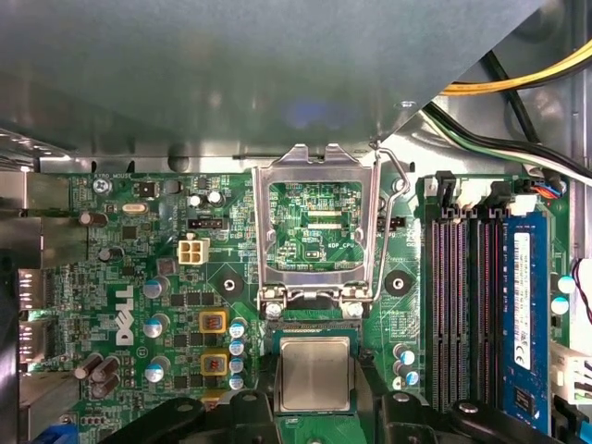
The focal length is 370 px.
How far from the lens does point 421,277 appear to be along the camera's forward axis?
165mm

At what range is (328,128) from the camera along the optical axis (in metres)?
0.12

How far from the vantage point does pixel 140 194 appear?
0.16 m

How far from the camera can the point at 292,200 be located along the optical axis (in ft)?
0.54

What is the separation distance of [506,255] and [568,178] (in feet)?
0.17

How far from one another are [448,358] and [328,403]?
5.7 cm

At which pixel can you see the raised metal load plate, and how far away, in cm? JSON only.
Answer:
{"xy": [320, 232], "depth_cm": 16.4}

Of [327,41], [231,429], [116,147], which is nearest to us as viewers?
[327,41]

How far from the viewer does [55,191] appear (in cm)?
15.0

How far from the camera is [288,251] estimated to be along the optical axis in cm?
16.3

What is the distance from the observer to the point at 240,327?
0.16 meters

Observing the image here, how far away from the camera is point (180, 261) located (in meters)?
0.15

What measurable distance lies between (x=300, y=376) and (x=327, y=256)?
5.2 cm

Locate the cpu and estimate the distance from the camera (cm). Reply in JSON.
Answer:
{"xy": [314, 373], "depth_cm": 15.5}

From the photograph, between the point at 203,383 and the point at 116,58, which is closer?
the point at 116,58

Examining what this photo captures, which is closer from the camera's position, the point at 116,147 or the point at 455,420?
the point at 455,420

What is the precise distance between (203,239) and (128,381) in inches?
2.81

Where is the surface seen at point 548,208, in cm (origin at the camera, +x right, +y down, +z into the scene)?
(11.6, -0.8, 16.7)

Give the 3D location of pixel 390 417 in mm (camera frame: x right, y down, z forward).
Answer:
(25, 51, 96)
